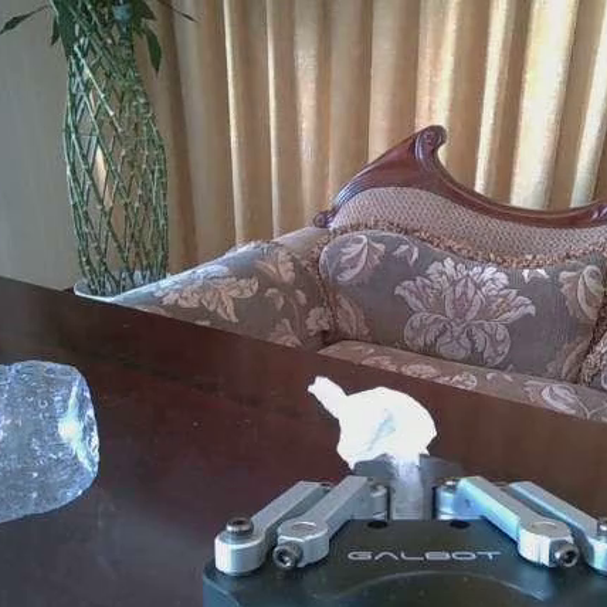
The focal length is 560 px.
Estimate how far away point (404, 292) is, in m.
1.303
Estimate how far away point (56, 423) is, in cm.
21.6
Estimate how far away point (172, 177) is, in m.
2.463
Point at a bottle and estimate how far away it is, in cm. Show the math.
Pixel: (13, 429)
Opposite edges: (2, 367), (17, 516)
Size in the image = √((17 - 2)² + (516 - 367)²) = 150 px
True size ≈ 6.0 cm
Depth = focal length · true size / size in the image = 560 · 6.0 / 150 = 22.4 cm
